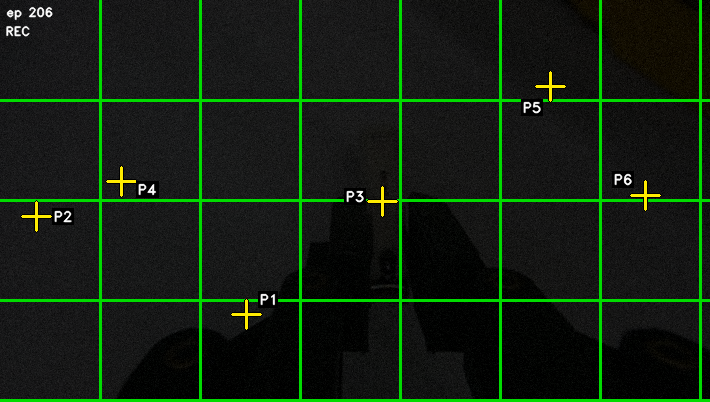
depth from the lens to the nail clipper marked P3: 4.5 inches
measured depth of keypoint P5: 6.7 inches
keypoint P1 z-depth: 5.5 inches
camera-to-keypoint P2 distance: 6.1 inches
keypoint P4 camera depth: 6.3 inches
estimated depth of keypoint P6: 5.9 inches
